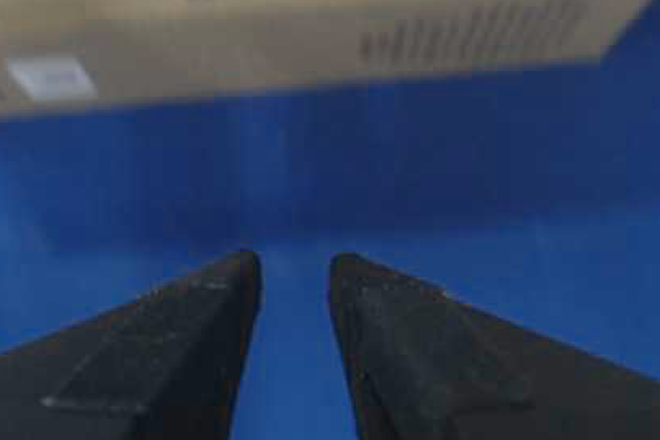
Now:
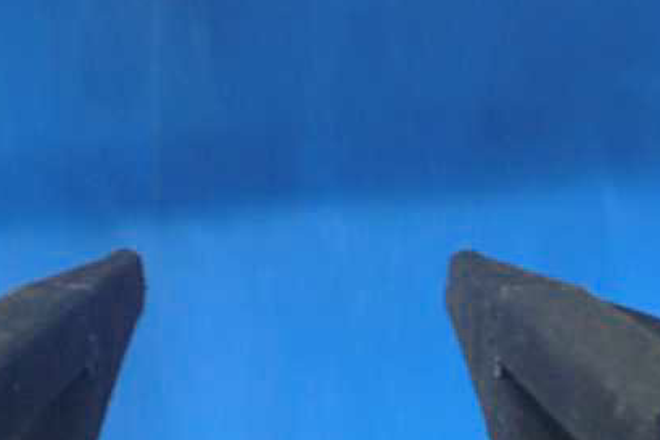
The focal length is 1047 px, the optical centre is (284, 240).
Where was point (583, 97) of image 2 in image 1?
[515, 179]
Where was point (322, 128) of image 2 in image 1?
[354, 194]
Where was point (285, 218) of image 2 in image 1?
[330, 250]
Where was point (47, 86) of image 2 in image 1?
[185, 166]
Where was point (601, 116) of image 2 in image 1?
[527, 191]
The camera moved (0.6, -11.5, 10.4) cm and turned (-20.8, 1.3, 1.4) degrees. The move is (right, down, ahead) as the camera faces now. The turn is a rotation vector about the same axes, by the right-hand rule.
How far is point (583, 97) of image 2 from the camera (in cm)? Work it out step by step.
Match in image 1: (515, 179)
Lens distortion: small
Corrected for the turn = (515, 179) rotated by (20.8, -1.3, -1.4) degrees = (504, -234)
Shift in y = -234 - 97 = -331 px
Pixels from centre = -234 - 240 = -474 px
Depth = (focal length · move down - pixels from centre · move ahead) / shift = (1047 · (-11.5) - (-474) · 10.4) / (-331) = (-12040.5 - (-4929.6)) / (-331) = -7110.9 / (-331) = 21.5 cm
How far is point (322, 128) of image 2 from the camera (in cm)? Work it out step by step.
Match in image 1: (354, 194)
Lens distortion: small
Corrected for the turn = (354, 194) rotated by (20.8, -1.3, -1.4) degrees = (329, -213)
Shift in y = -213 - 128 = -341 px
Pixels from centre = -213 - 240 = -453 px
Depth = (focal length · move down - pixels from centre · move ahead) / shift = (1047 · (-11.5) - (-453) · 10.4) / (-341) = (-12040.5 - (-4711.2)) / (-341) = -7329.3 / (-341) = 21.5 cm
